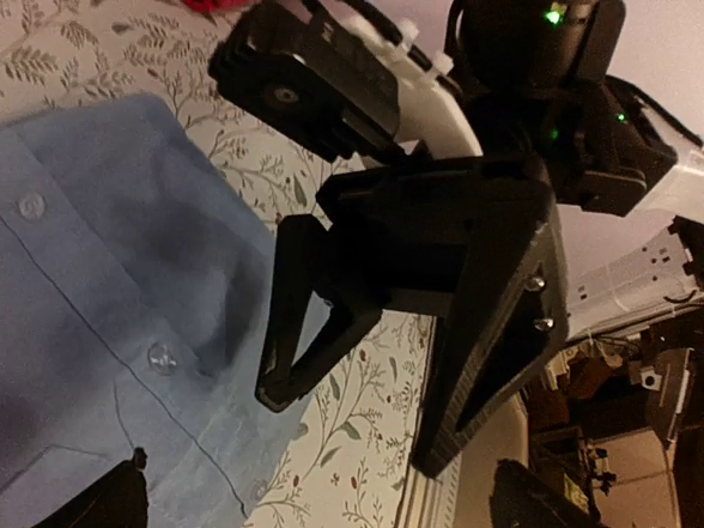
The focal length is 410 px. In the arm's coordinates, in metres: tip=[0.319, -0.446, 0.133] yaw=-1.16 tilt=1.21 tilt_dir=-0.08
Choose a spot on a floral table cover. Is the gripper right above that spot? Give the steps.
Floral table cover: pixel (16, 59)
Where the gripper would land: (117, 475)
Offset right in the picture ≈ -0.133 m
Offset up in the picture ≈ 0.199 m
Picture right, in the arm's axes = (cos(yaw), sin(yaw)) = (cos(-1.16), sin(-1.16)) = (0.399, -0.917)
Picture up, in the arm's axes = (-sin(yaw), cos(yaw)) = (0.917, 0.399)
Move = offset right × picture right + offset up × picture up = -0.133 × (0.399, -0.917) + 0.199 × (0.917, 0.399) = (0.129, 0.201) m
New position = tip + move = (0.319, -0.446) + (0.129, 0.201) = (0.448, -0.245) m
Length of the move = √(0.129² + 0.201²) = 0.239 m
Lined up (within 0.02 m)? 0.239 ≥ 0.02, so no
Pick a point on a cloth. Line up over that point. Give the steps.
Cloth: pixel (103, 266)
Where the gripper would land: (117, 475)
Offset right in the picture ≈ -0.029 m
Offset up in the picture ≈ 0.098 m
Picture right, in the arm's axes = (cos(yaw), sin(yaw)) = (cos(-1.16), sin(-1.16)) = (0.399, -0.917)
Picture up, in the arm's axes = (-sin(yaw), cos(yaw)) = (0.917, 0.399)
Move = offset right × picture right + offset up × picture up = -0.029 × (0.399, -0.917) + 0.098 × (0.917, 0.399) = (0.078, 0.066) m
New position = tip + move = (0.319, -0.446) + (0.078, 0.066) = (0.397, -0.380) m
Length of the move = √(0.078² + 0.066²) = 0.102 m
Lined up before the move (within 0.02 m)? 0.102 ≥ 0.02, so no
